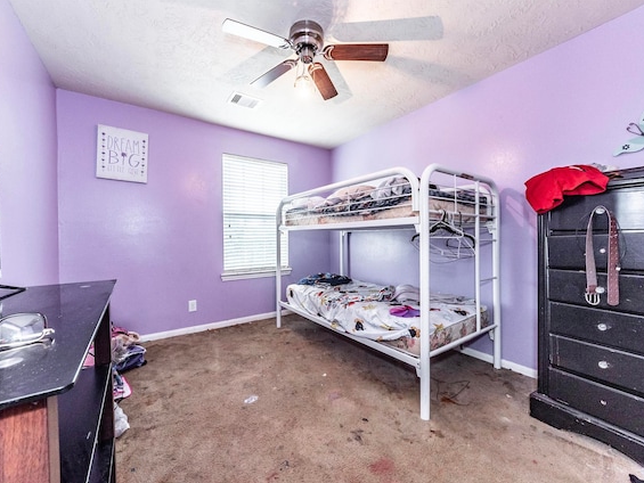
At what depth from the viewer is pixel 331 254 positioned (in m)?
4.01

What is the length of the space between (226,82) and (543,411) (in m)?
3.05

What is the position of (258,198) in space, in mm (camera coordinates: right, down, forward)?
(-797, -529, 3423)

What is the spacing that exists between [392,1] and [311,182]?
244 centimetres

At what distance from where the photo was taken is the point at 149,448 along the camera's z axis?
1374 mm

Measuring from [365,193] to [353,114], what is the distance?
1238mm

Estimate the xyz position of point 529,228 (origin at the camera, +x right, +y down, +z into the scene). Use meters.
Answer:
(1.51, -0.10, 2.11)

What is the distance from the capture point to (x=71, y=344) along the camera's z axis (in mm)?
548

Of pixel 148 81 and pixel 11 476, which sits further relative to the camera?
pixel 148 81

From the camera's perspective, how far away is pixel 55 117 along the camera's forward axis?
2.25m

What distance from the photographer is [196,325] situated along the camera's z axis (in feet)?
9.73

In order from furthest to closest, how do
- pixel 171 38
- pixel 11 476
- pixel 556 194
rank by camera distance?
1. pixel 171 38
2. pixel 556 194
3. pixel 11 476

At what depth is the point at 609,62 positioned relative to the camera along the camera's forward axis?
5.72 ft

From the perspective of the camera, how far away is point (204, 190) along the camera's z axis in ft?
9.92

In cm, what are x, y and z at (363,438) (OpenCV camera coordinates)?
(21, 102, 146)

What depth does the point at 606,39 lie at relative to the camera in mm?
1742

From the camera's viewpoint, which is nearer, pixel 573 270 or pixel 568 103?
pixel 573 270

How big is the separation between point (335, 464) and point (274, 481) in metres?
0.29

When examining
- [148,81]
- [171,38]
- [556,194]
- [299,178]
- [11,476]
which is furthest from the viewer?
[299,178]

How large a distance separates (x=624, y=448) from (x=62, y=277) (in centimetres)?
379

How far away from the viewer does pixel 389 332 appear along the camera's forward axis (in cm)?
186

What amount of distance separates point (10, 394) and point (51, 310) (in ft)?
1.85

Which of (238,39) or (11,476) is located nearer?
(11,476)
